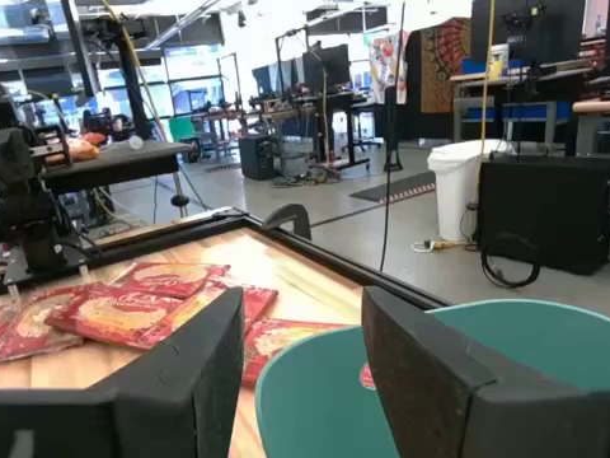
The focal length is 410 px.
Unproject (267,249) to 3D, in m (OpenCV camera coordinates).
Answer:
(-0.064, 0.035, 0.688)

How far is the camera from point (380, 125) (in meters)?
5.24

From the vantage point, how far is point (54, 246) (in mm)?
649

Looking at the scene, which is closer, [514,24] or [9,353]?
[9,353]

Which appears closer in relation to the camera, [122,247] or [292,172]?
[122,247]

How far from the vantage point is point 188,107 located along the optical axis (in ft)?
16.70

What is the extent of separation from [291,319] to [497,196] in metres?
2.13

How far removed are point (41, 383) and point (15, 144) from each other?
0.27 meters

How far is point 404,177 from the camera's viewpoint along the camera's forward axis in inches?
175.19

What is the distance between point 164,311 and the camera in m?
0.48

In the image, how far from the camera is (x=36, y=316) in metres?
0.49

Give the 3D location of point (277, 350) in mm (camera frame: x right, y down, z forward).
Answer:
(-28, 123, 416)

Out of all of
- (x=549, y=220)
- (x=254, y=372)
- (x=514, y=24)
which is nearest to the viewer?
(x=254, y=372)

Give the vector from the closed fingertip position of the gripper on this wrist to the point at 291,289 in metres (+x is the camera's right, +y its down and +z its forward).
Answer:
(-0.020, 0.061, 0.436)

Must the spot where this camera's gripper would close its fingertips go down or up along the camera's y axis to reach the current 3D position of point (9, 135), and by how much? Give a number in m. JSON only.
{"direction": "up", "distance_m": 0.128}

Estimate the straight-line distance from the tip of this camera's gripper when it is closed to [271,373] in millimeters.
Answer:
108

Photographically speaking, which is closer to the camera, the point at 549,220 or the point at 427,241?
the point at 549,220

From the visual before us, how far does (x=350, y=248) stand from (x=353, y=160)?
2364mm

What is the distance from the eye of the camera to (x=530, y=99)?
2617 millimetres

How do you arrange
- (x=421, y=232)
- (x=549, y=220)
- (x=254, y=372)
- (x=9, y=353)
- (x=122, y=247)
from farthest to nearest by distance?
(x=421, y=232) > (x=549, y=220) > (x=122, y=247) > (x=9, y=353) > (x=254, y=372)

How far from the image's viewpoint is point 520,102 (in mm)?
2640

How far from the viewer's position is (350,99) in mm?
4662

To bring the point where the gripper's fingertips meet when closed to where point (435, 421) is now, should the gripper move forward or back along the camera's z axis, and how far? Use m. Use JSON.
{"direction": "back", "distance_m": 0.038}

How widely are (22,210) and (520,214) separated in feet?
7.51

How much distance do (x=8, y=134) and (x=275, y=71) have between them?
4.76 metres

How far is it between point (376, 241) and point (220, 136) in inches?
126.89

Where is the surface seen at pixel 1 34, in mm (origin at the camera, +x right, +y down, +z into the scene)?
(-3336, -2139, 4219)
